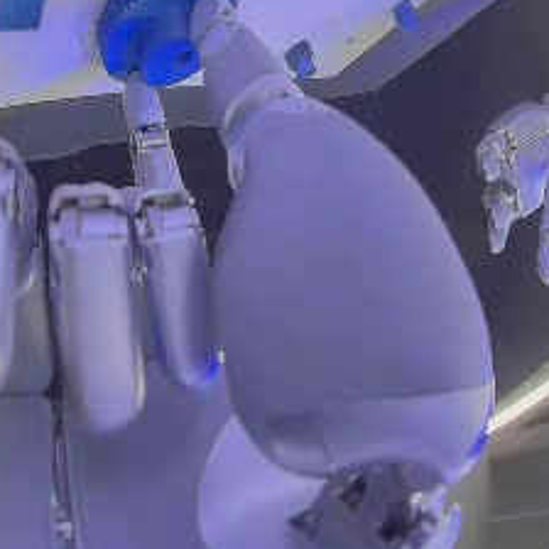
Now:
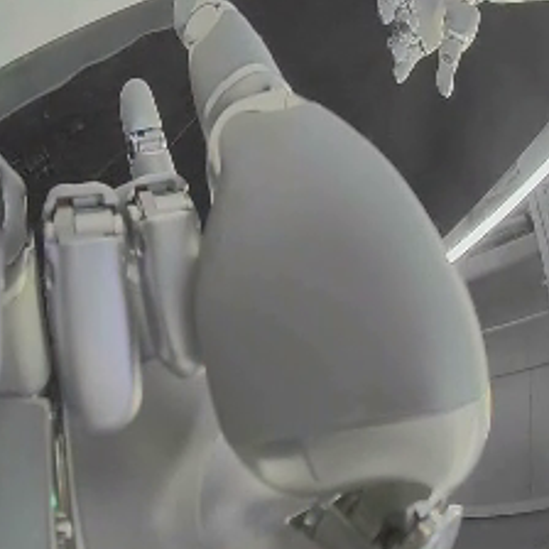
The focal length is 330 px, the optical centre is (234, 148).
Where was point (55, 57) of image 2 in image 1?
[52, 123]
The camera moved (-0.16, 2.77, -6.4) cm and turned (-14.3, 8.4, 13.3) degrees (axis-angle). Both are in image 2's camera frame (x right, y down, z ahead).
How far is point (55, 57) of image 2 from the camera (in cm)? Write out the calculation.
Same point in image 1: (52, 123)
Lens distortion: too large to triangulate
Depth ~ 21.0 cm
